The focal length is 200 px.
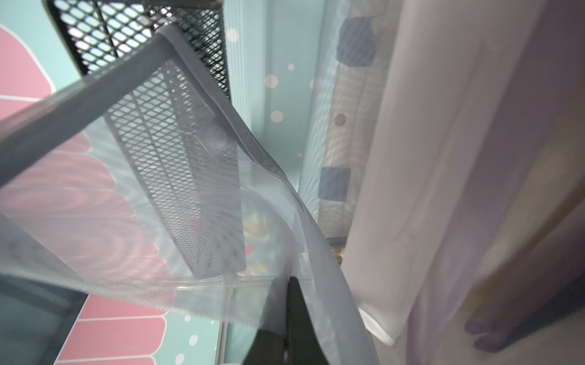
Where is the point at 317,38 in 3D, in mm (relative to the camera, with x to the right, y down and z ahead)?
(41, -180, 284)

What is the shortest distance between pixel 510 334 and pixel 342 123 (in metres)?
0.201

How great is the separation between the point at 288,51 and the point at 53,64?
341mm

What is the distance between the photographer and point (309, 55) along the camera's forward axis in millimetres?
298

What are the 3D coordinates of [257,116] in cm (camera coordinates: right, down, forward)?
(-5.3, -10.0, 36.3)

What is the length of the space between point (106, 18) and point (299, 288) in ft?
0.515

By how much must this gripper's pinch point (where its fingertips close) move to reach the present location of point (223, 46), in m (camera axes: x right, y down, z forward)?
(-0.040, -0.126, 0.031)

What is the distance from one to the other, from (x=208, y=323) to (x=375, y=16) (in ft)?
3.094

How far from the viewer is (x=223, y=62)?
0.432ft

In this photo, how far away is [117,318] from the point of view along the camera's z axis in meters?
0.739

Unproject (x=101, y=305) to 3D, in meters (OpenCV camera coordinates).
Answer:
(-0.689, 0.443, 0.758)

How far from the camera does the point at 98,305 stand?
2.482ft

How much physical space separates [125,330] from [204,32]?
98.7cm

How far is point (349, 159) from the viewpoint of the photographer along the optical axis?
0.242 meters

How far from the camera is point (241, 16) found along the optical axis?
263 mm

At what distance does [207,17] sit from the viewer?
115 millimetres

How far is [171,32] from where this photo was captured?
0.380ft

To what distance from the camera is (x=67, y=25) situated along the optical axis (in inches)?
4.11

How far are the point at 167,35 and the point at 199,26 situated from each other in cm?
1.9
